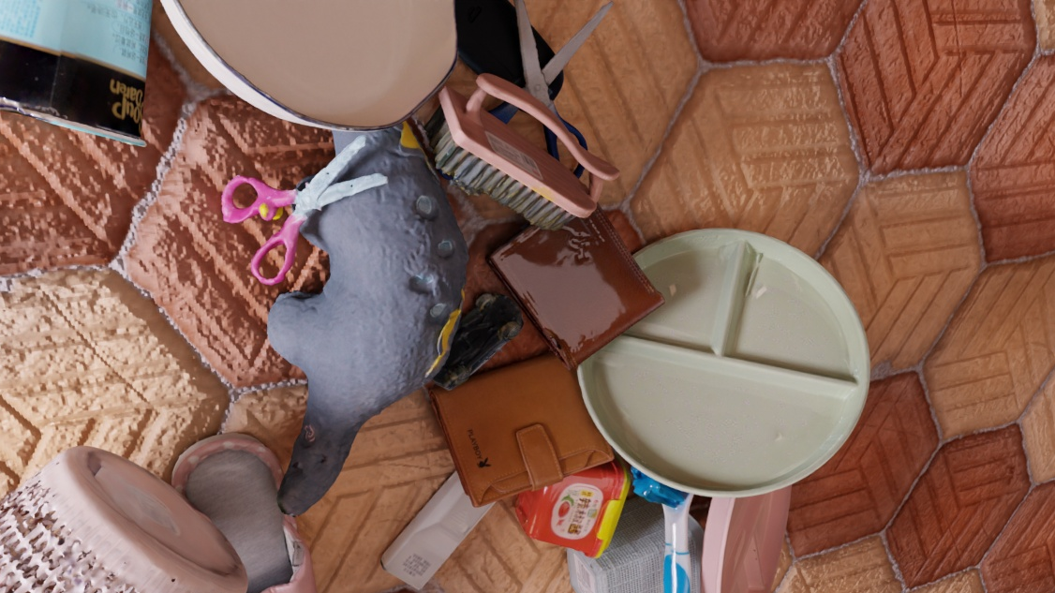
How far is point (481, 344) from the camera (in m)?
0.675
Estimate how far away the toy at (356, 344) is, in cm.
61.0
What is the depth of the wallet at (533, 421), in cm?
71.5
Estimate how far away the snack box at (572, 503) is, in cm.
77.0
